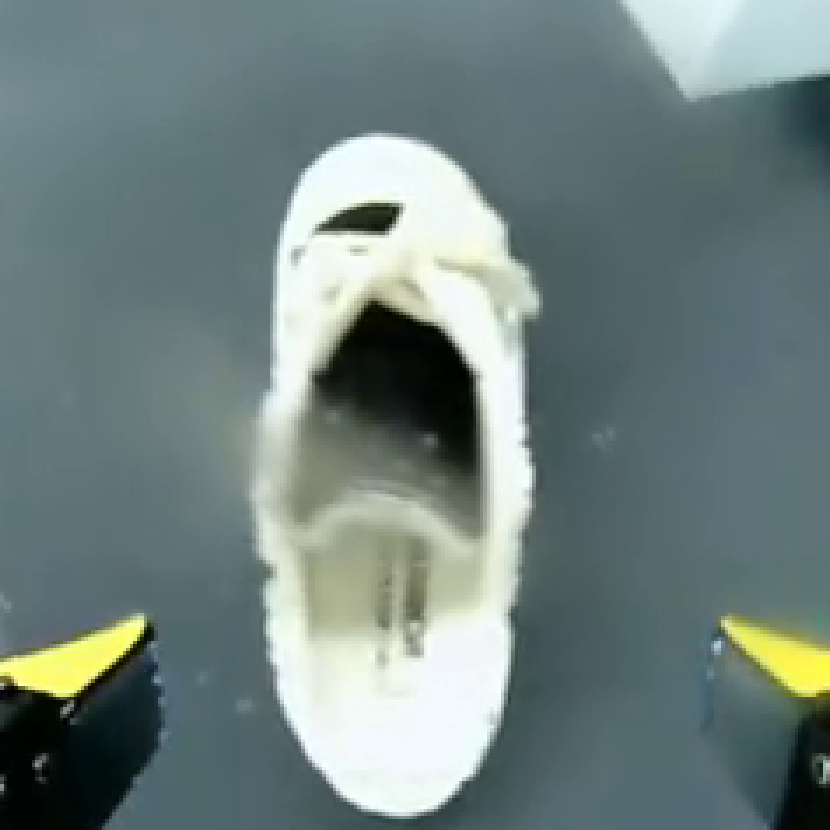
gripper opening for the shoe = 83 mm
